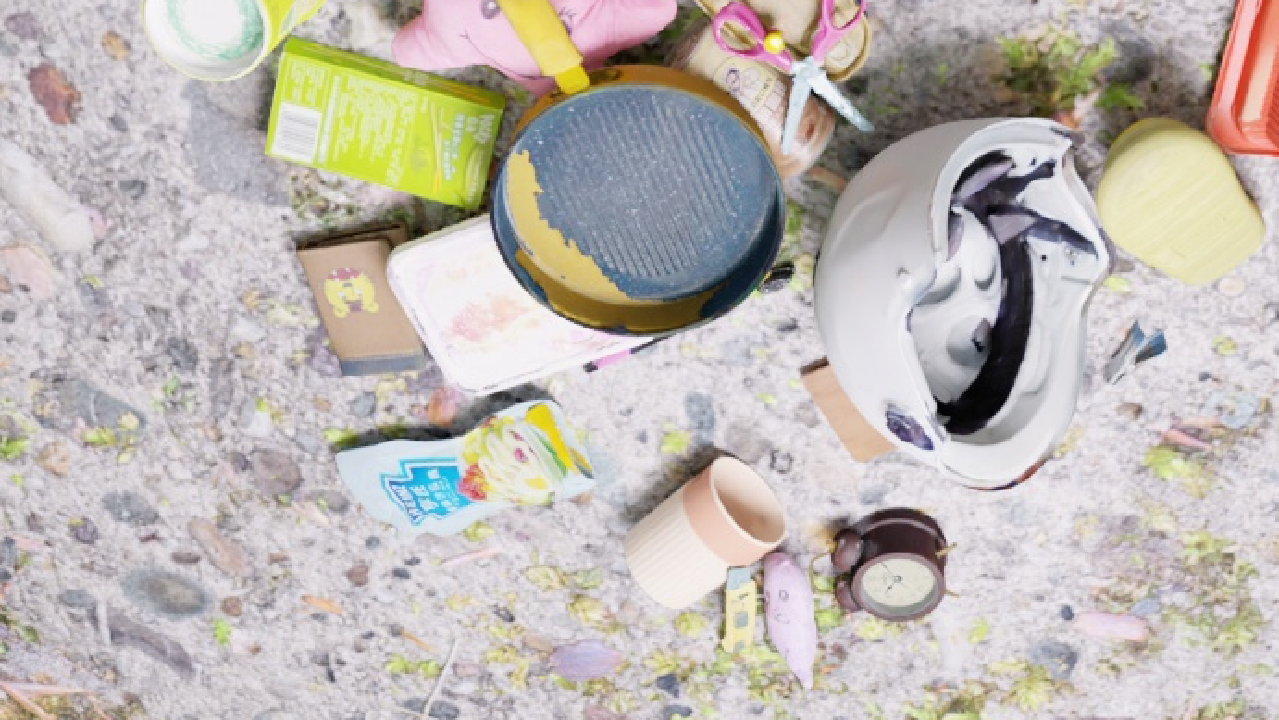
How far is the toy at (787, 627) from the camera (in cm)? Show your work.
Edge pixels: (783, 551), (797, 680)
Physical size across the view ≈ 10.7 cm
Size in the image = √((797 - 783)² + (680 - 551)²) = 130 px
Focal length ≈ 1700 px
Depth = focal length × physical size / size in the image = 1700 × 10.7 / 130 = 139.9 cm
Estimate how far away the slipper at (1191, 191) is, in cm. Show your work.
Edge pixels: (1115, 139), (1240, 265)
Physical size across the view ≈ 12.2 cm
Size in the image = √((1240 - 1115)² + (265 - 139)²) = 177 px
Depth = focal length × physical size / size in the image = 1700 × 12.2 / 177 = 117.2 cm
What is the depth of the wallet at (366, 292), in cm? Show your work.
Edge pixels: (348, 233), (371, 374)
Physical size across the view ≈ 10.7 cm
Size in the image = √((371 - 348)² + (374 - 233)²) = 143 px
Depth = focal length × physical size / size in the image = 1700 × 10.7 / 143 = 127.2 cm
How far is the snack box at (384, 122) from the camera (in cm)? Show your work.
Edge pixels: (273, 94), (494, 154)
Physical size across the view ≈ 16.1 cm
Size in the image = √((494 - 273)² + (154 - 94)²) = 229 px
Depth = focal length × physical size / size in the image = 1700 × 16.1 / 229 = 119.5 cm
